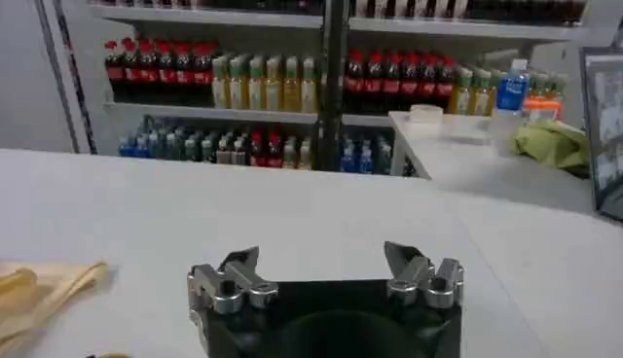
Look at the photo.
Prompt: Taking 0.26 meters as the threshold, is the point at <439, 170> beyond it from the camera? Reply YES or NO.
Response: YES

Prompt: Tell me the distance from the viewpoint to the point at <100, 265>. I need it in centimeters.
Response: 33.2 centimeters

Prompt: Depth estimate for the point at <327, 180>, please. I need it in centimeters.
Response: 57.3 centimeters

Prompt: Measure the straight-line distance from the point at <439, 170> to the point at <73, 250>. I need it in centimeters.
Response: 60.4 centimeters

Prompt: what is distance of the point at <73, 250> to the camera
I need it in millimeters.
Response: 360 millimeters

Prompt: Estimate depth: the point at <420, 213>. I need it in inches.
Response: 19.0 inches

